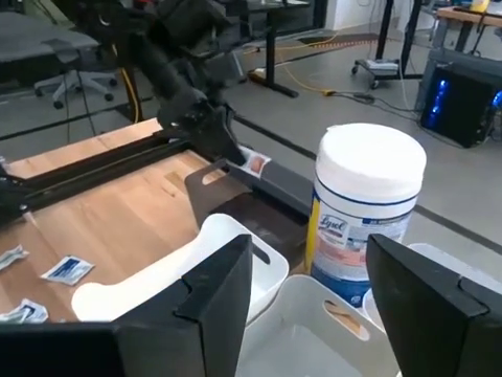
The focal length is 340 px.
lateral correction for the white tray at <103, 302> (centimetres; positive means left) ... +20.7
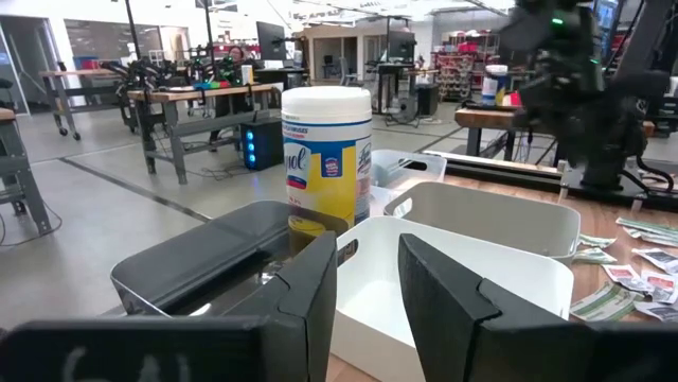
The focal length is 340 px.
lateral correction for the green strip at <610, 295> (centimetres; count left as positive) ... -28.4
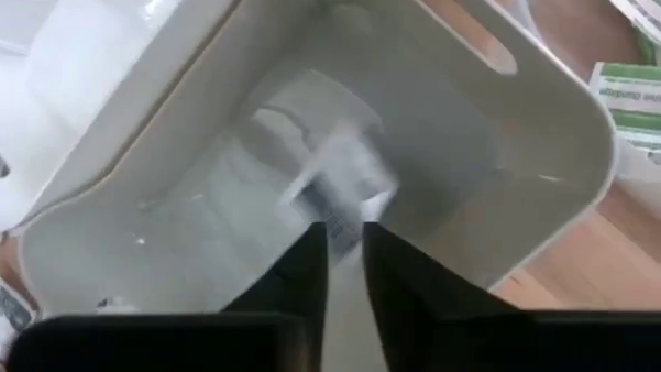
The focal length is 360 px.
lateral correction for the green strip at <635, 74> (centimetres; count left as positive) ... -12.6
